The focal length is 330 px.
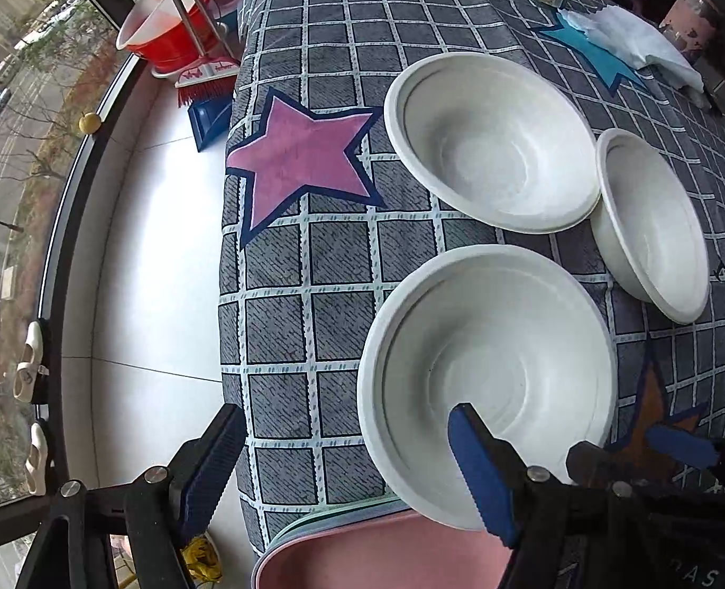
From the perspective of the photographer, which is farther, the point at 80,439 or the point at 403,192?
the point at 80,439

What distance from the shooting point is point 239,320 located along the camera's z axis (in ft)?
0.627

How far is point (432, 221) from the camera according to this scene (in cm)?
19.4

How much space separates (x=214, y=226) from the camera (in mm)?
851

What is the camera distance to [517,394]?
0.561 ft

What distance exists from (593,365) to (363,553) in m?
0.178

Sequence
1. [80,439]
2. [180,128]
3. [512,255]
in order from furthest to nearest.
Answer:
[180,128] > [80,439] > [512,255]

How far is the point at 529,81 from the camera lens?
19.0 cm

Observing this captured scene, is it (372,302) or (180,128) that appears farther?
(180,128)

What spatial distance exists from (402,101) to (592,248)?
162 mm

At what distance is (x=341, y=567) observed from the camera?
154mm

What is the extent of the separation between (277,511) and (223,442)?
0.129m

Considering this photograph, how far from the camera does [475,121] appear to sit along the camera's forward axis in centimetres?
20.1

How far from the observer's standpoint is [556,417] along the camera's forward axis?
156 mm

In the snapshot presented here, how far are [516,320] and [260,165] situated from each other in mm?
191

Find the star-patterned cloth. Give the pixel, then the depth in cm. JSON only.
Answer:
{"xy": [333, 281], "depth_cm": 19.1}

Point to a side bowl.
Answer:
(651, 222)

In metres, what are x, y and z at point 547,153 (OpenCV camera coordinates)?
(0.132, -0.104, 0.192)

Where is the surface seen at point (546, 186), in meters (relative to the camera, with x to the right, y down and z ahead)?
(0.122, -0.074, 0.185)
